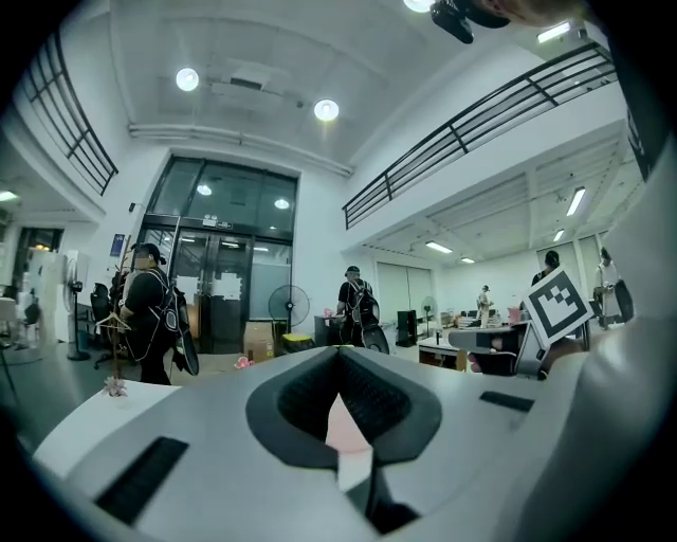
What is the distance between the point at <305, 248> and the point at <362, 215>, measured point to point, in cm? No need to be exact.
Best guess: 182 centimeters.
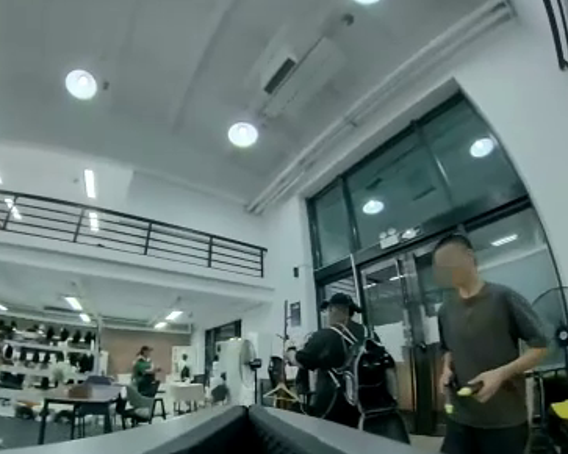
What is the distance between the point at <185, 287> and the point at <71, 149>, measured point to point, in cm? No need to be exact.
Best guess: 433 centimeters.
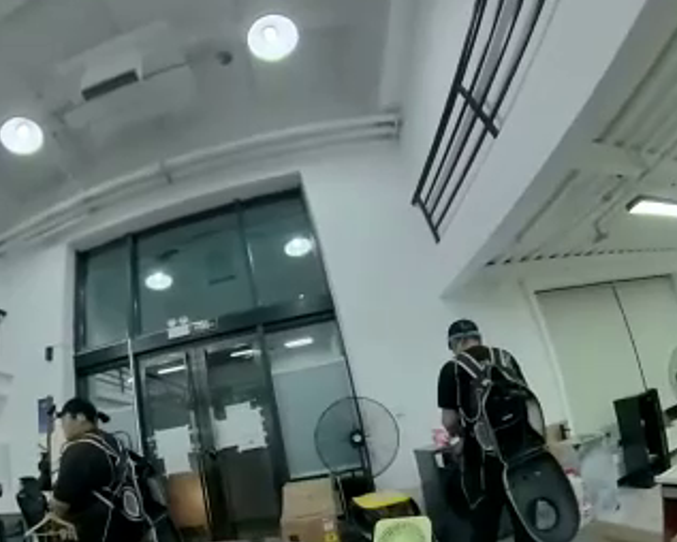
What is the distance between the point at <137, 282> and the point at <500, 137>, measured point to point, in cm? No need to be exact.
Best guess: 500 centimeters.
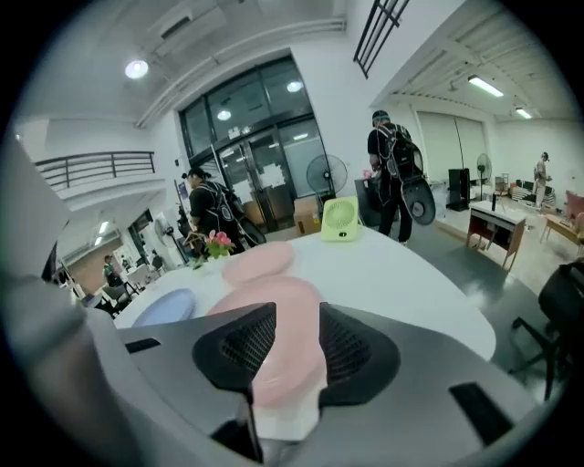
What is the distance between the point at <265, 169> and the point at <323, 197>, measured point to point, in cm? No need to be exact.
Best guess: 174 centimeters.
